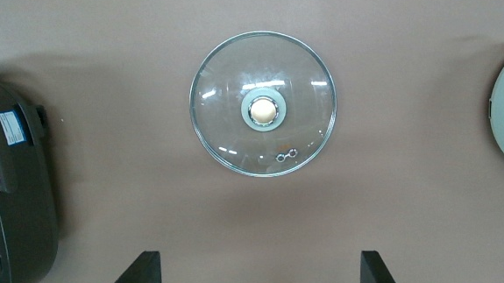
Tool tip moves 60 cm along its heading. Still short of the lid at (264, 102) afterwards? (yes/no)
No
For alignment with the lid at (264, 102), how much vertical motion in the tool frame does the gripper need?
7.3 cm up
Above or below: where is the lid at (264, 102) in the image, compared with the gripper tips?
Above
